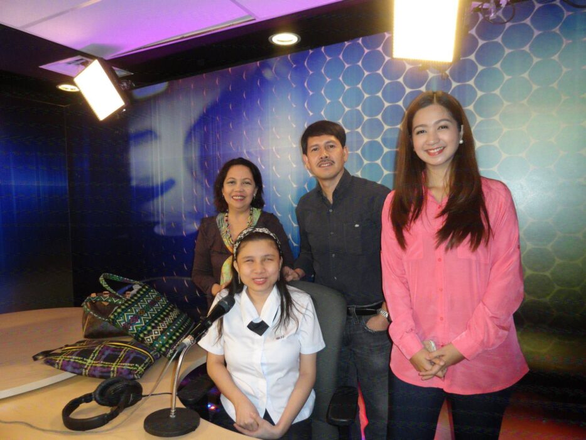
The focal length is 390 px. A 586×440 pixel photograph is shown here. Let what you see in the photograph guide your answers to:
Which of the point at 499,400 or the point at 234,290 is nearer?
the point at 499,400

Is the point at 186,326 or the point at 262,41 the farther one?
the point at 262,41

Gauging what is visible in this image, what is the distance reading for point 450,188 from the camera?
55.6 inches

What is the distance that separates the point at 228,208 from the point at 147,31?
1576 mm

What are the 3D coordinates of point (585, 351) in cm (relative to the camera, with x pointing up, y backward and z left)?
(-72, -213, -162)

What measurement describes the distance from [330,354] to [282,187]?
1751 mm

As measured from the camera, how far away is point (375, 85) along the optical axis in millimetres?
2670

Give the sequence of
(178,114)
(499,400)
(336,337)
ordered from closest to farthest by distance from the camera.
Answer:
(499,400), (336,337), (178,114)

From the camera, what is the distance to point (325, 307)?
1.62m

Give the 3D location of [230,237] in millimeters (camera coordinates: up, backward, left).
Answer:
(-113, -2514, 409)

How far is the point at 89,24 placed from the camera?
2801 mm

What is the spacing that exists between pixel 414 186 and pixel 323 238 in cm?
72

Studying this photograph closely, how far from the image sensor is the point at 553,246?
2201 mm

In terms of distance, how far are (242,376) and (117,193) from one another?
3242 mm

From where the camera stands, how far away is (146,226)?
3.91m

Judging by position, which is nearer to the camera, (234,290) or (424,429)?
(424,429)

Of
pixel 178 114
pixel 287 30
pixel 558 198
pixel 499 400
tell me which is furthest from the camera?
pixel 178 114

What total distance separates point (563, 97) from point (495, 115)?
341 millimetres

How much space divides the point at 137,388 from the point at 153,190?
2756 mm

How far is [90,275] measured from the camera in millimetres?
4441

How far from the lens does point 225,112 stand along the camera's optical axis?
3.33 m

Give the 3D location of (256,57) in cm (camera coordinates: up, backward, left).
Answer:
(131, -310, 29)

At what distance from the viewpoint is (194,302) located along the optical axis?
3643 mm
